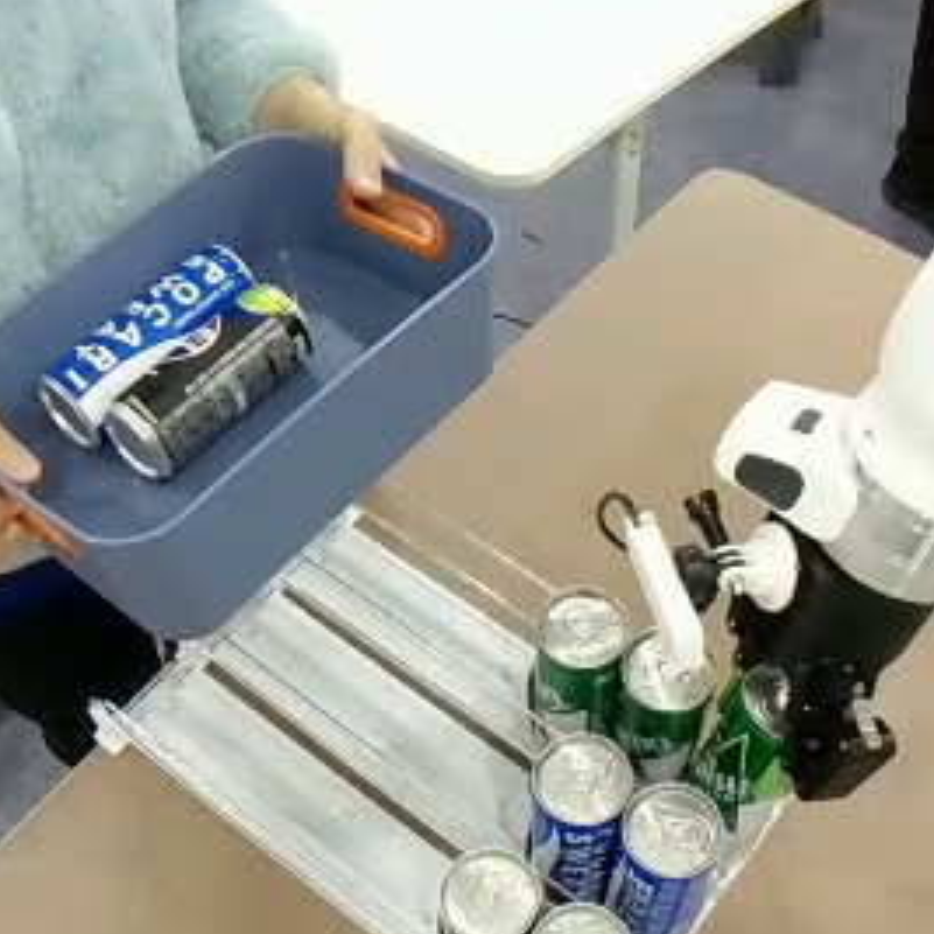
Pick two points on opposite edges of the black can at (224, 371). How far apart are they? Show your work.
Physical size ~ 12.1 cm
Endpoints: (127, 456), (296, 309)
Size in the image = sqrt((296 - 127)**2 + (456 - 309)**2) = 224 px
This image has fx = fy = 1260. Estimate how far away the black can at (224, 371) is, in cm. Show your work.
Distance from the camera = focal length * physical size / size in the image = 1260 * 12.1 / 224 = 68.1 cm
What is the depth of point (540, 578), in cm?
86.7
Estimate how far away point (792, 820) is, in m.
0.77
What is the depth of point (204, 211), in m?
0.71
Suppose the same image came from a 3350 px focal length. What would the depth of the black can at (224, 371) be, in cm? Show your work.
Distance from the camera = focal length * physical size / size in the image = 3350 * 12.1 / 224 = 181.0 cm
